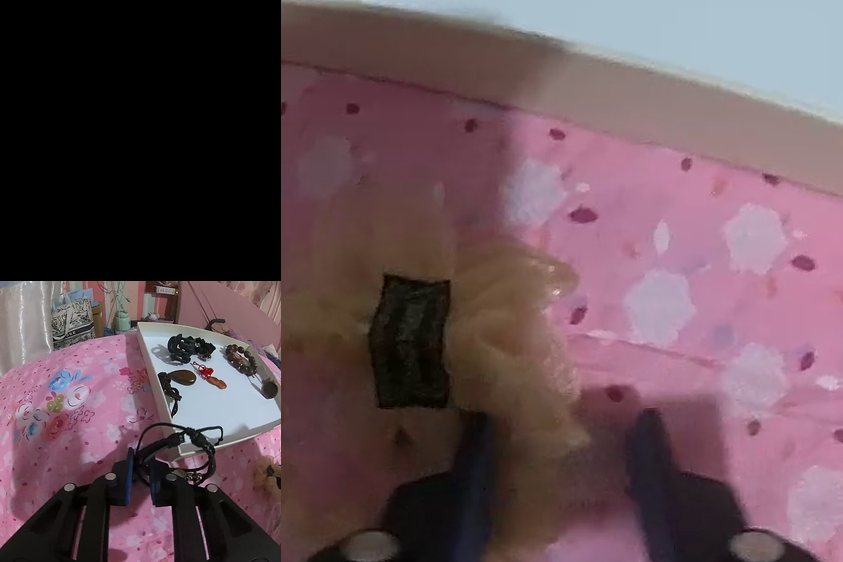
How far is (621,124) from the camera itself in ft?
0.489

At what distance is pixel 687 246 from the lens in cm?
14.9

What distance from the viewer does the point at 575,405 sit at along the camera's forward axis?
0.456 ft

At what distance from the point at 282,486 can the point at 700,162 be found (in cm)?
12.8

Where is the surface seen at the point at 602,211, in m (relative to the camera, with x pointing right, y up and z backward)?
(0.010, 0.016, -0.151)

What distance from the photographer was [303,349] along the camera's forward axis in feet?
0.461

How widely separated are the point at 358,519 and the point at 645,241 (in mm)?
92

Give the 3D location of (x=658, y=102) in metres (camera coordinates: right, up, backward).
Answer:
(0.022, 0.039, -0.136)

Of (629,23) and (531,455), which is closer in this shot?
(531,455)

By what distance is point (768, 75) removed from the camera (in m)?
0.161

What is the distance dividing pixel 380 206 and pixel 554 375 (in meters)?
0.060

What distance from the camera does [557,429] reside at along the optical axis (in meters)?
0.133

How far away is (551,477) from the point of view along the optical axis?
0.131 m

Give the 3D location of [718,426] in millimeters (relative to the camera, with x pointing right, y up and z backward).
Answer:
(35, -33, -138)

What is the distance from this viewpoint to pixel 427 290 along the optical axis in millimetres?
140

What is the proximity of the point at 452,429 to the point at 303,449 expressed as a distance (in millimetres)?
37

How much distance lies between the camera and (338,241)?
14.9 cm

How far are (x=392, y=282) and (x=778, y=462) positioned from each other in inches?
3.84

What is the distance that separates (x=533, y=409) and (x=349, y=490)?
0.046 meters
